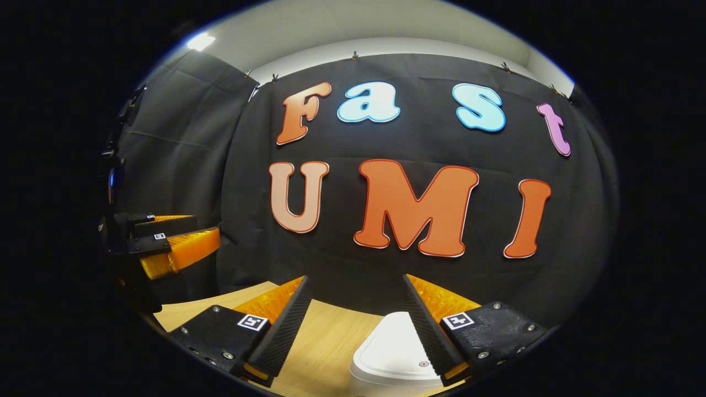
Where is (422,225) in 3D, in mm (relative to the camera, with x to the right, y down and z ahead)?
(192, 30, 460)

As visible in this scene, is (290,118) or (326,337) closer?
(326,337)

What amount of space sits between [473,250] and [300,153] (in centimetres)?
66.0

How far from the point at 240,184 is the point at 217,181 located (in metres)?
0.195

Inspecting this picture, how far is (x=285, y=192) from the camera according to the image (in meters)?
0.644

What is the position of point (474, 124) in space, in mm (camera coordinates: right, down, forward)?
(352, -292, 365)

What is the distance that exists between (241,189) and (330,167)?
489 millimetres

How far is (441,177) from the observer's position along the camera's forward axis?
42.5 cm

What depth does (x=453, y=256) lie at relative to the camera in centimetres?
43.7

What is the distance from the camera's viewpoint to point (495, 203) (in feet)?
1.239

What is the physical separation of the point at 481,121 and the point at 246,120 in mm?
1042

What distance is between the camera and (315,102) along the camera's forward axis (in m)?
0.565

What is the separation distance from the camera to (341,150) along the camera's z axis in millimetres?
530

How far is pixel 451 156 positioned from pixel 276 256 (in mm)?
750

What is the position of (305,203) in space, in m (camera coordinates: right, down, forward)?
(-0.151, -0.049, 0.605)

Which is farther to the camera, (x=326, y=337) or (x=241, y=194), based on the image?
(x=241, y=194)

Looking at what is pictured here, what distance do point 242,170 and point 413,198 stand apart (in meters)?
0.765

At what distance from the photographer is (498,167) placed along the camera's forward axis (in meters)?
0.359

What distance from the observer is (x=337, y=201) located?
21.76 inches

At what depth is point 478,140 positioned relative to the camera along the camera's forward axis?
0.370 metres
